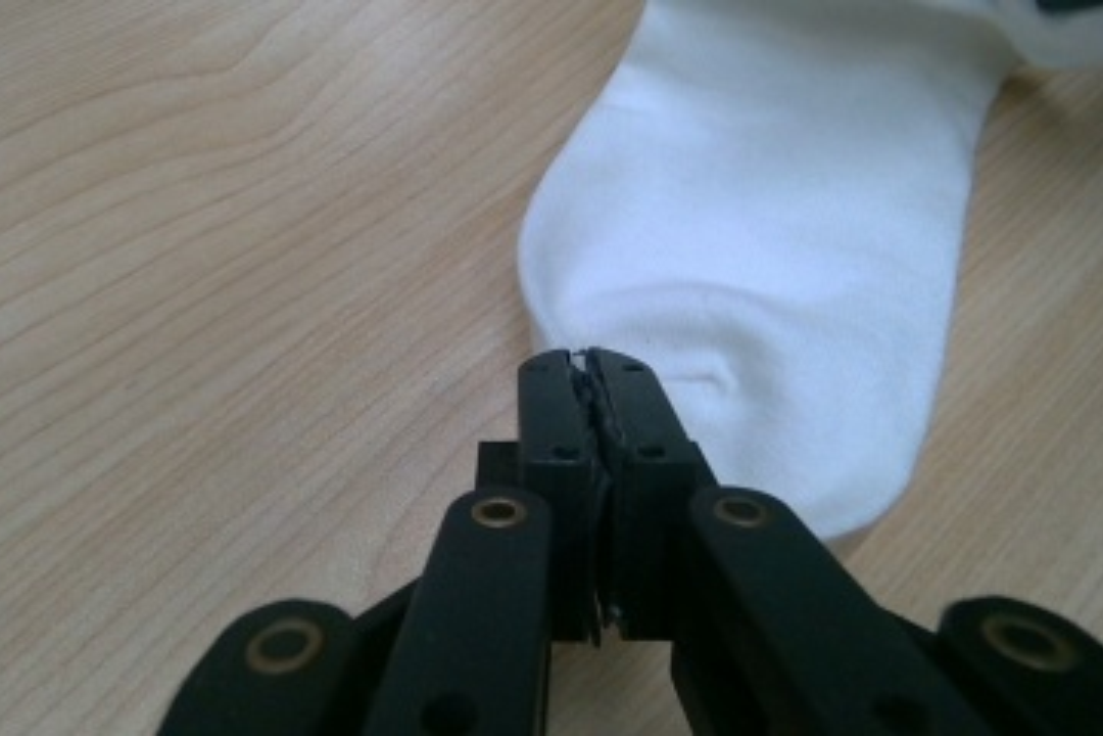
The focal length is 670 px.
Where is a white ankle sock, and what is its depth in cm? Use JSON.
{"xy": [739, 253], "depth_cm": 11.7}
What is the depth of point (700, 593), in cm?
6.8
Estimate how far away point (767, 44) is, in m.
0.153
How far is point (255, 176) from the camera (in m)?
0.142
